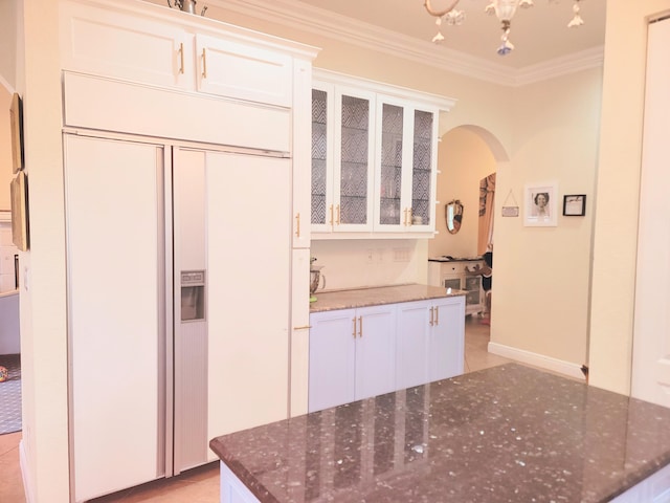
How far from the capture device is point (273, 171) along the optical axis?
259 cm

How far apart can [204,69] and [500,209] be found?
3.67 meters

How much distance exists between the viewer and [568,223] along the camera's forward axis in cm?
437

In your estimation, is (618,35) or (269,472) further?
(618,35)

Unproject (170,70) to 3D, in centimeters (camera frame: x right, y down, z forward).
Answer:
(-81, -89, 224)

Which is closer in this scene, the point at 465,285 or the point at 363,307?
the point at 363,307

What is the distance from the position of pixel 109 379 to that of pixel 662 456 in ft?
7.07

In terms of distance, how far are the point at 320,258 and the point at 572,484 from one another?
2745mm

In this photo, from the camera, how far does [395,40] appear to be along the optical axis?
385 cm

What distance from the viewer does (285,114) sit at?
2.62m

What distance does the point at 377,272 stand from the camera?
396 centimetres

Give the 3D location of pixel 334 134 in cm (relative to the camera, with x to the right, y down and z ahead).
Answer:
(0, -83, 324)

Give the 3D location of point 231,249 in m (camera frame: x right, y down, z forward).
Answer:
(-0.56, -0.01, 2.47)

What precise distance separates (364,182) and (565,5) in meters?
1.90

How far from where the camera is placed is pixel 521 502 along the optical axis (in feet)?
2.92

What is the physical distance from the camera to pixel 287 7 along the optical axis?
3293 mm

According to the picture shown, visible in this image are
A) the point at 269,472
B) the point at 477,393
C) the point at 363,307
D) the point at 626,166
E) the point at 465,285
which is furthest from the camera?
the point at 465,285

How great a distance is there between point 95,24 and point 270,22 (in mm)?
1544

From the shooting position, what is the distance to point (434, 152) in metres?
3.79

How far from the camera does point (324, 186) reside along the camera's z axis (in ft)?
10.6

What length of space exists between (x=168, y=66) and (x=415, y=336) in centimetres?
242

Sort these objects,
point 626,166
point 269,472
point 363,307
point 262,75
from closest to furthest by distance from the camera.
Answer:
point 269,472 → point 626,166 → point 262,75 → point 363,307

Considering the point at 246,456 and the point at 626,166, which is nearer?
the point at 246,456
